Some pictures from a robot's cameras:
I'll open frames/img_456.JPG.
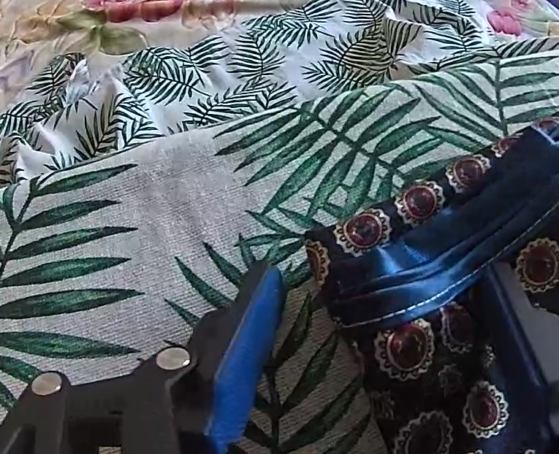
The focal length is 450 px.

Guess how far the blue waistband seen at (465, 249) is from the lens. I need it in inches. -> 4.4 inches
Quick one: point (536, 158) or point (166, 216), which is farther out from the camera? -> Point (166, 216)
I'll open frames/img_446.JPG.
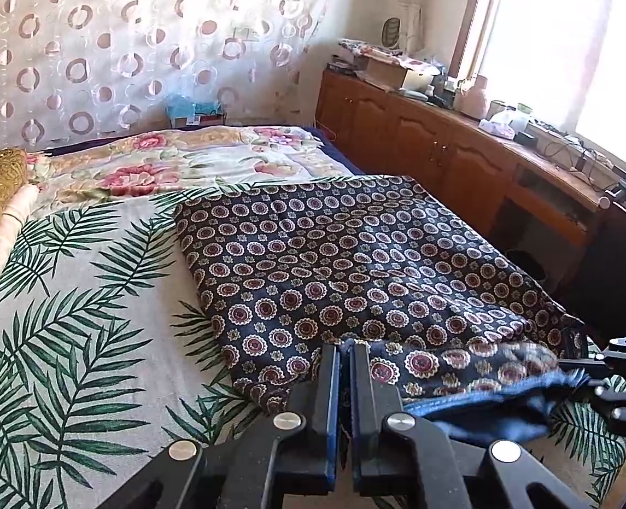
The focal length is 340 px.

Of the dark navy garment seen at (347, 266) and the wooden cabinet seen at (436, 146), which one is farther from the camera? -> The wooden cabinet
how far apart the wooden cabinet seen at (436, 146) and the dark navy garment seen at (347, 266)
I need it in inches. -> 54.3 inches
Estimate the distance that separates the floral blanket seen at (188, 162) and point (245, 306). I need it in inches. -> 39.1 inches
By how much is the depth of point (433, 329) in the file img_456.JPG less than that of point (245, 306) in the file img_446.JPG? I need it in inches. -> 4.6 inches
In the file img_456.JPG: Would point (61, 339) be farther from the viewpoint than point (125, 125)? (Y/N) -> N
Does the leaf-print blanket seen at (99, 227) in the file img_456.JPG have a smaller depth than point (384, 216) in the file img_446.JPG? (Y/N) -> Y
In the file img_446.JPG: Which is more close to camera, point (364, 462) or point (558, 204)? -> Point (364, 462)
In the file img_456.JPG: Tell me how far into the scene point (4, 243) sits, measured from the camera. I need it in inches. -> 5.5 inches
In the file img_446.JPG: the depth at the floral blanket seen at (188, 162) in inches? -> 42.1 inches
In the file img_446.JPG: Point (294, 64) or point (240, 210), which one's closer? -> Point (240, 210)
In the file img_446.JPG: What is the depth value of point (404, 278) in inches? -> 10.3 inches
